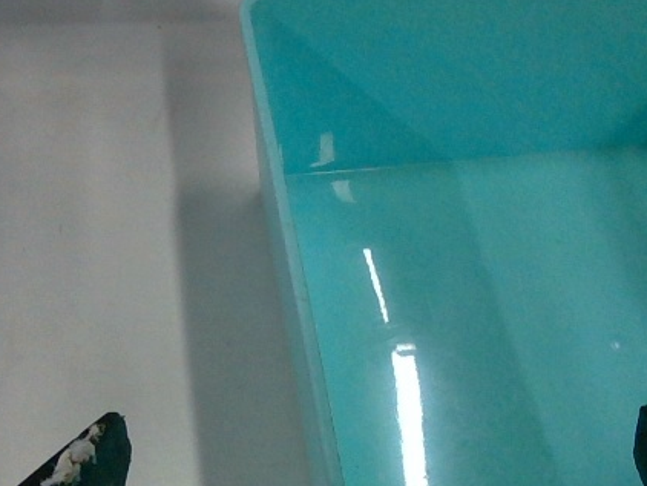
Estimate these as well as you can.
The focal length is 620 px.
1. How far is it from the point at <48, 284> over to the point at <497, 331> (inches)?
About 7.6 inches
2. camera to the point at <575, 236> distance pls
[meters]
About 0.303 meters
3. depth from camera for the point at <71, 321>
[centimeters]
About 25.5 centimeters
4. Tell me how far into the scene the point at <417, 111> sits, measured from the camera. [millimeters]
About 281 millimeters
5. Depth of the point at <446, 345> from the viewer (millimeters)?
About 265 millimeters
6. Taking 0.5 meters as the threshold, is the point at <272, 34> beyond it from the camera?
No
